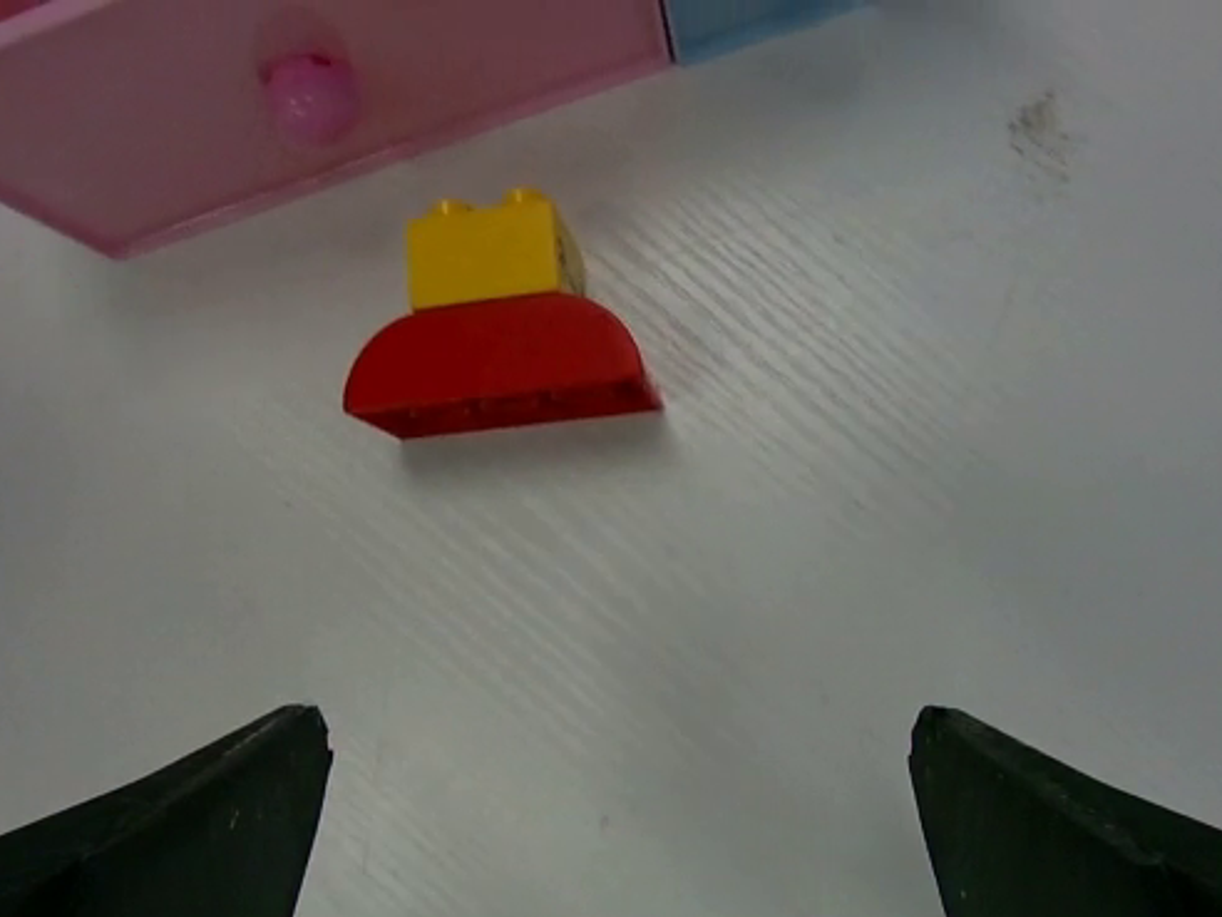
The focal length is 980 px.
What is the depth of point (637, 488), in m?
0.221
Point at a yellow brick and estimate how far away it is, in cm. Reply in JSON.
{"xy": [468, 254], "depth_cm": 19.8}
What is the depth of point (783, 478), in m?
0.216
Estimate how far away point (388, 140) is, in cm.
22.8
